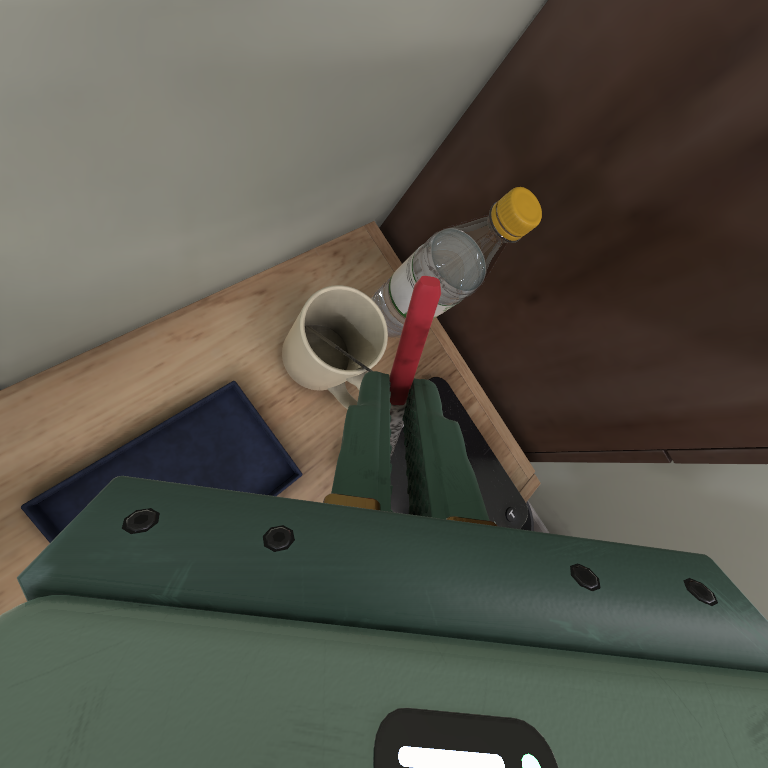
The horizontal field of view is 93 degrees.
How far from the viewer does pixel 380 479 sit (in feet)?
0.299

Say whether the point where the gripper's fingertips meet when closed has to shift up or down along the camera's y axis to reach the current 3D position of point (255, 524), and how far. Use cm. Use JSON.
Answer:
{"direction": "down", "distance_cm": 1.7}

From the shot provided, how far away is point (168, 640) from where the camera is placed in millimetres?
41

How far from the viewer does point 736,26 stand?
0.666 ft

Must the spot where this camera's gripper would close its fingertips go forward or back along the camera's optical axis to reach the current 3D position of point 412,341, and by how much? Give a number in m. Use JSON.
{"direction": "back", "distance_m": 0.028}

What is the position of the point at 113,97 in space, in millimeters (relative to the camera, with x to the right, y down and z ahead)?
(-104, -110, 139)

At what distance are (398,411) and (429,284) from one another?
68 millimetres

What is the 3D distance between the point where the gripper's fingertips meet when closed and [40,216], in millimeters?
183

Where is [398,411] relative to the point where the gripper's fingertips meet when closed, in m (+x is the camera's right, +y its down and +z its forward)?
(0.001, 0.007, 0.008)

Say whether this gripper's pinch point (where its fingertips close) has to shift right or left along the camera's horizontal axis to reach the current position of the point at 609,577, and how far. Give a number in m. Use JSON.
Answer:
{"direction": "right", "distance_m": 0.033}

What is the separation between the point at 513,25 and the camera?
26.0cm

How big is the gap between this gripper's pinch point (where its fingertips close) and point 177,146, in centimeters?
16.4

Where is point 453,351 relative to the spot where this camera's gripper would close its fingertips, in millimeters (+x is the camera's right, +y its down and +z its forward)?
(87, -48, 324)

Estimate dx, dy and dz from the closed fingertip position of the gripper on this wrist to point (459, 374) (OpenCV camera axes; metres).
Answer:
(0.094, -0.018, 0.322)

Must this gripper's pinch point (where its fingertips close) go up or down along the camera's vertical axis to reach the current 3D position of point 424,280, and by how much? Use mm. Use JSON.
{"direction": "up", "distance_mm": 36}

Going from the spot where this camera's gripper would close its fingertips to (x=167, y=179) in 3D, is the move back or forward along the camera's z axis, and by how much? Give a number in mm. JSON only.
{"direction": "forward", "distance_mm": 40}

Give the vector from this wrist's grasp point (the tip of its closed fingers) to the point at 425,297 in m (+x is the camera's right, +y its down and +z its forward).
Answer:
(0.007, -0.031, -0.043)

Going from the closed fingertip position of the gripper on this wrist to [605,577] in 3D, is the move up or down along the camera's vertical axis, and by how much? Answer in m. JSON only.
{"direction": "down", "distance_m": 0.027}
